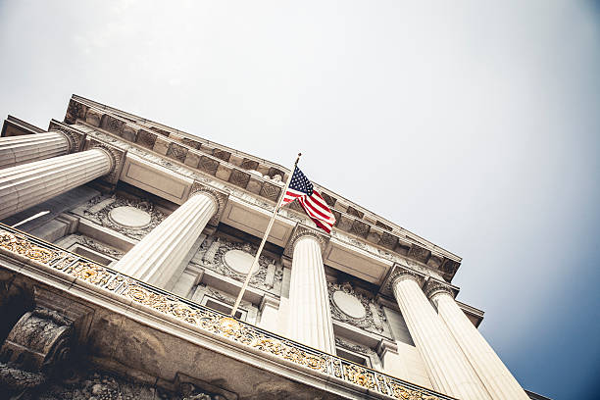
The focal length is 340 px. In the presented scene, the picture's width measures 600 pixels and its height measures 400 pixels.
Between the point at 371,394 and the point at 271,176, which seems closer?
the point at 371,394

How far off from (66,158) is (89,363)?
10.8 m

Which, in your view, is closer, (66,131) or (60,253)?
(60,253)

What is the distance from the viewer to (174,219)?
13320 mm

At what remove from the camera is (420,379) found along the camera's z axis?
512 inches

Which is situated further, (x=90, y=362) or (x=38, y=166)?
(x=38, y=166)

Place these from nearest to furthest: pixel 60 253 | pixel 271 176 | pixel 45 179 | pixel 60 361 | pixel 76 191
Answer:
pixel 60 361 → pixel 60 253 → pixel 45 179 → pixel 76 191 → pixel 271 176

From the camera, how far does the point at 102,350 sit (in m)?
6.73

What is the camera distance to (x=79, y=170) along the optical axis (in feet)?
47.1

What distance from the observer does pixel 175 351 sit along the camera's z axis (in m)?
6.70

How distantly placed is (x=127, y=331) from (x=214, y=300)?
7074mm

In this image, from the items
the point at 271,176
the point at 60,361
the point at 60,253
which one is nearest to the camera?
the point at 60,361

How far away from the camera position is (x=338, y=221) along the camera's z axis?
64.9ft

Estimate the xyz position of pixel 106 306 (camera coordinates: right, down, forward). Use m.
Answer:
(-3.74, 2.06, 6.54)

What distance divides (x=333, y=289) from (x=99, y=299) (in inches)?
490

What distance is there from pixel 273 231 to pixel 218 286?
4596mm

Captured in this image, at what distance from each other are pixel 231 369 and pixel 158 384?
4.92ft

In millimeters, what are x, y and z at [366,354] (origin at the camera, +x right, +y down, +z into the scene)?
(2757, 6432, 14094)

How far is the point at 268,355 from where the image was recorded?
694 cm

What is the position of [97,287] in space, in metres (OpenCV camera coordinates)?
(-4.01, 1.74, 6.70)

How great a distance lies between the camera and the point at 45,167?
1269 centimetres

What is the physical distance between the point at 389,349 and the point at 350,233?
7034 mm

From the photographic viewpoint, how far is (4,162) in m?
12.3
